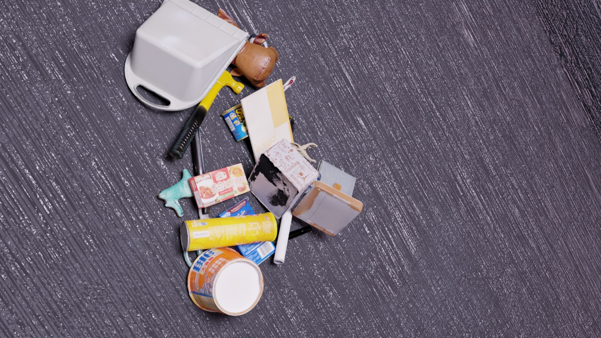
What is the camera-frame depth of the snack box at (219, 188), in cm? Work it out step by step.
Opposite edges: (193, 194), (246, 177)
Real size across the line of sight ≈ 13.3 cm
Size in pixels = √((246 - 193)² + (194 - 177)²) = 56 px
Focal length ≈ 430 px
Distance = focal length · real size / size in pixels = 430 · 13.3 / 56 = 102.1 cm
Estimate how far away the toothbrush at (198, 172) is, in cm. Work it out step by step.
Opposite edges: (195, 134), (204, 218)
Real size across the line of sight ≈ 20.5 cm
Size in pixels = √((204 - 195)² + (218 - 134)²) = 84 px
Distance = focal length · real size / size in pixels = 430 · 20.5 / 84 = 104.9 cm
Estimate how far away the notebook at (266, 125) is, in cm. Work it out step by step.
Opposite edges: (281, 79), (256, 161)
Real size across the line of sight ≈ 22.4 cm
Size in pixels = √((281 - 256)² + (161 - 79)²) = 86 px
Distance = focal length · real size / size in pixels = 430 · 22.4 / 86 = 112.0 cm
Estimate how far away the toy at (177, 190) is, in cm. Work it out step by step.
Opposite edges: (159, 198), (187, 170)
Real size across the line of sight ≈ 9.4 cm
Size in pixels = √((187 - 159)² + (198 - 170)²) = 40 px
Distance = focal length · real size / size in pixels = 430 · 9.4 / 40 = 101.0 cm
